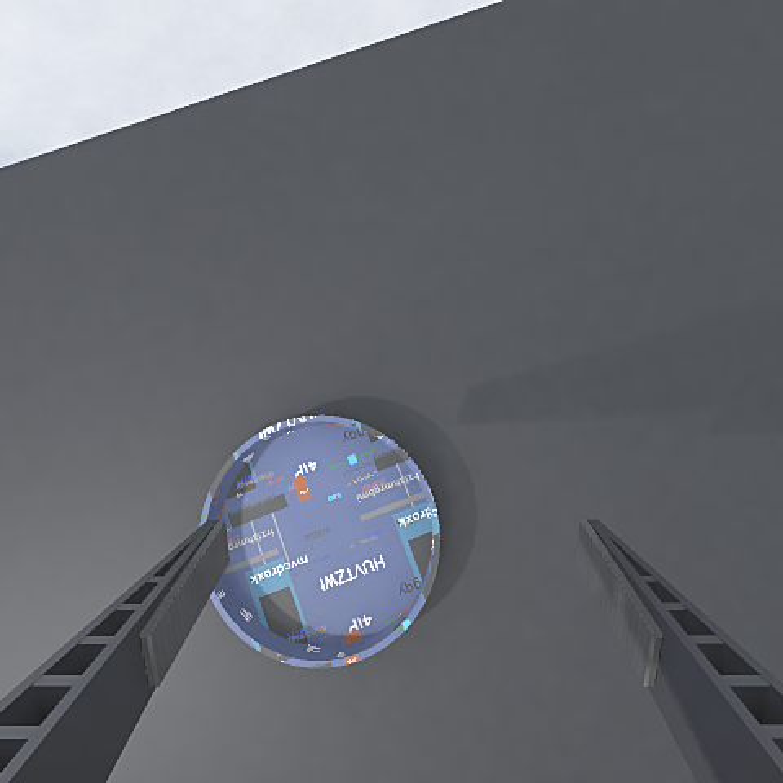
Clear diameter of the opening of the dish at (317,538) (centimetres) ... 9 cm
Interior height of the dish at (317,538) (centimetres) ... 1 cm
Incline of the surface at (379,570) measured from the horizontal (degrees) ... 0°
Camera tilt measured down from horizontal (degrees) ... 81°
